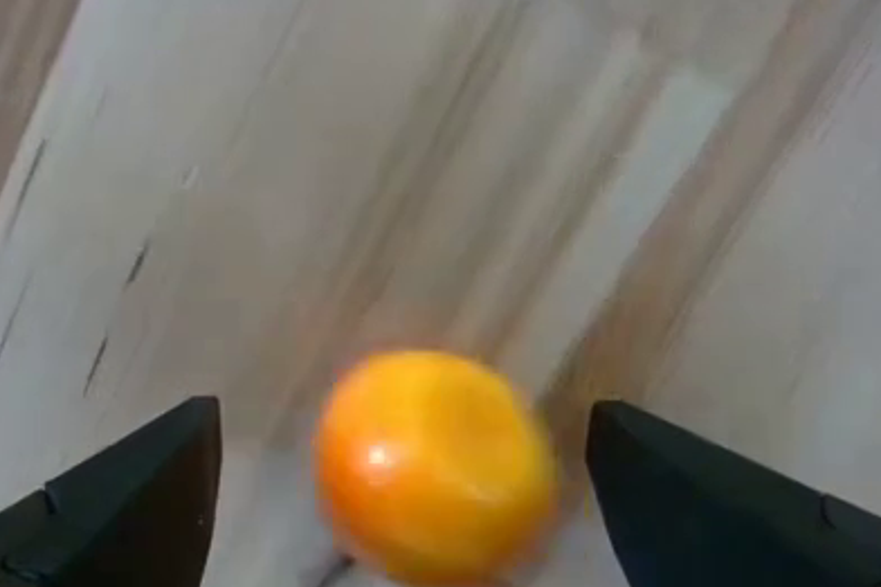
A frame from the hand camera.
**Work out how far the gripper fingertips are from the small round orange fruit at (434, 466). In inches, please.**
about 0.7 inches

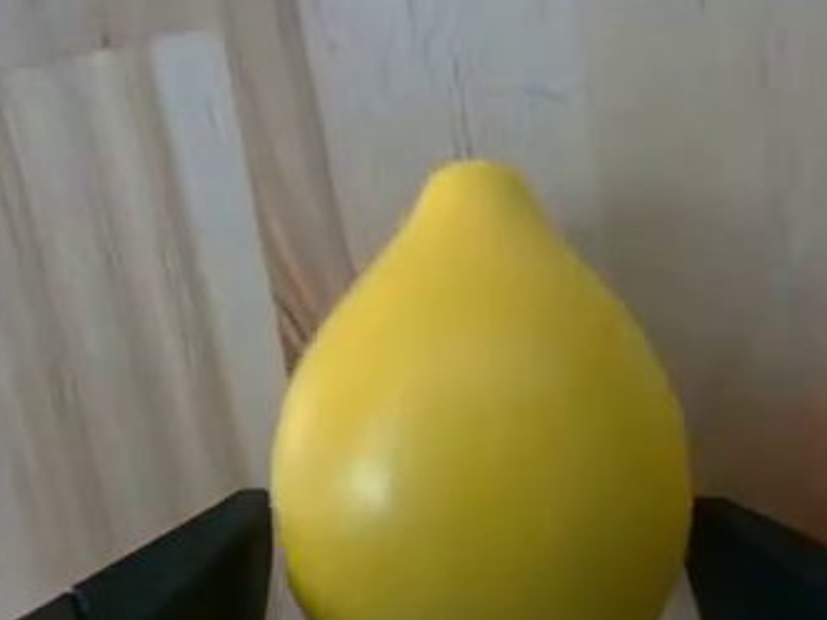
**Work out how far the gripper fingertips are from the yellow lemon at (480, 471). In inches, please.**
about 1.4 inches

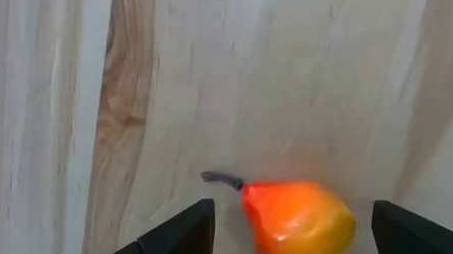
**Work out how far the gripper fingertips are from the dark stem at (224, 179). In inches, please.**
about 1.1 inches

